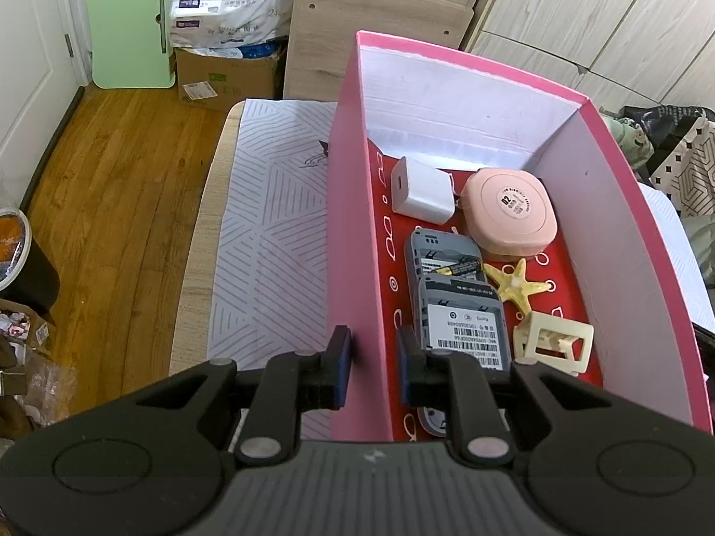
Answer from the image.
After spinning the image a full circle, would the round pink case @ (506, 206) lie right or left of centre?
right
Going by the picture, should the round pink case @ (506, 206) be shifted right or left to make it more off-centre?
right
